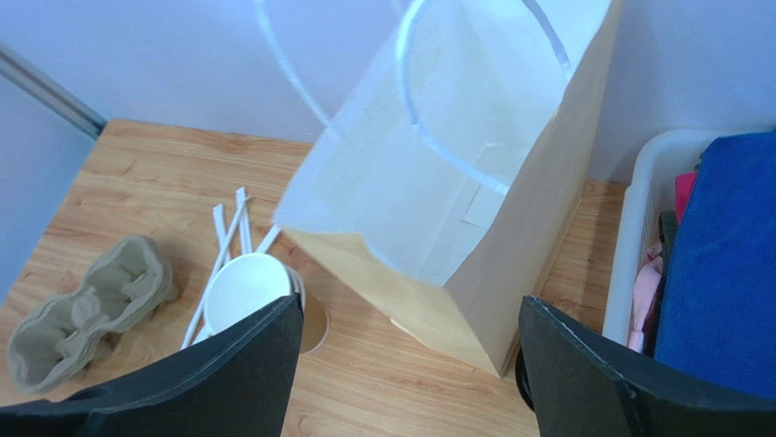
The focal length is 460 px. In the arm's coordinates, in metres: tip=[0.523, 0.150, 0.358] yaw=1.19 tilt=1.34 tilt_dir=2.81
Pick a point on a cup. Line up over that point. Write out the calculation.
Cup: pixel (256, 279)
Going straight down, the gripper lands at: (490, 421)
Offset right in the picture ≈ -0.194 m
Offset up in the picture ≈ 0.115 m
Picture right, in the arm's axes = (cos(yaw), sin(yaw)) = (cos(1.19), sin(1.19)) = (0.372, 0.928)
Picture up, in the arm's axes = (-sin(yaw), cos(yaw)) = (-0.928, 0.372)
Move = offset right * picture right + offset up * picture up = -0.194 * (0.372, 0.928) + 0.115 * (-0.928, 0.372) = (-0.179, -0.137) m
New position = tip + move = (0.523, 0.150) + (-0.179, -0.137) = (0.344, 0.013) m
Length of the move = sqrt((-0.179)^2 + (-0.137)^2) = 0.225 m
Lined up before the move (within 0.02 m)? 0.225 >= 0.02, so no
